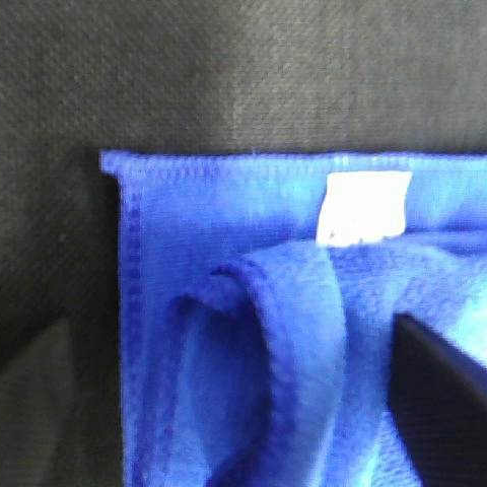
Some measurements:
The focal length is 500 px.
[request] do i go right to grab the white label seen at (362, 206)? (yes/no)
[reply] yes
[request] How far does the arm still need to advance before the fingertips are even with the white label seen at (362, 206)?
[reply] 1.1 inches in the pointing direction.
